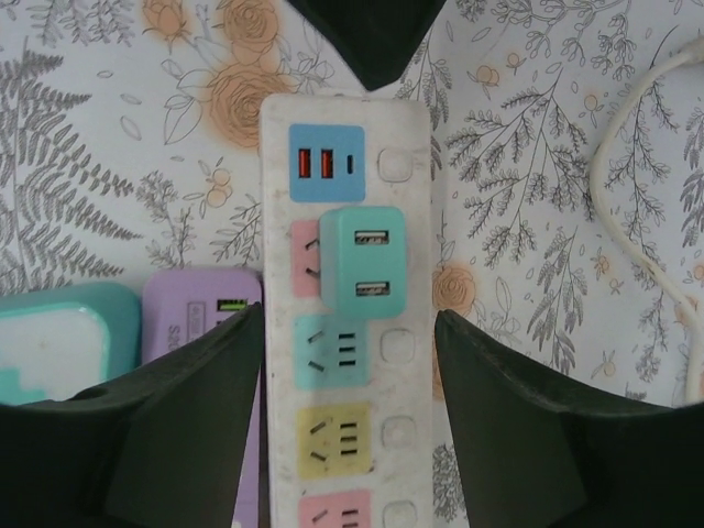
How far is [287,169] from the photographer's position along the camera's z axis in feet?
0.619

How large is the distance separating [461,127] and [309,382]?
0.157m

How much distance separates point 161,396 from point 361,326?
0.130 metres

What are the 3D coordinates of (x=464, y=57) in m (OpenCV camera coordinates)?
(0.061, -0.112, 0.236)

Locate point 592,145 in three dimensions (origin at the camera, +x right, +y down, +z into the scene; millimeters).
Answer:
(141, -69, 255)

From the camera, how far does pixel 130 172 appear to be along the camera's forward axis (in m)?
0.203

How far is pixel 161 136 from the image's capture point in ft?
0.674

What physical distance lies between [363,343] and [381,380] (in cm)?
1.9

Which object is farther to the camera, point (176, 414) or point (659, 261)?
point (659, 261)

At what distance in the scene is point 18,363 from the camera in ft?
0.515

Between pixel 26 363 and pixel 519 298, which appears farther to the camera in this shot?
pixel 519 298

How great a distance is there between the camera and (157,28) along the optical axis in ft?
0.666

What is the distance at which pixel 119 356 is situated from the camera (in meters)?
0.162

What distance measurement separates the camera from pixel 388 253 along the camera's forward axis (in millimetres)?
153

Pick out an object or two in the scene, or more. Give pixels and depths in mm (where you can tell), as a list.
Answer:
- teal USB plug (365,263): 151 mm
- white cable (613,228)
- purple power strip (199,331)

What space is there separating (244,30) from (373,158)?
0.093 meters

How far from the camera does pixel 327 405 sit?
0.643 ft

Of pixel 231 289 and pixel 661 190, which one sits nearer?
pixel 231 289
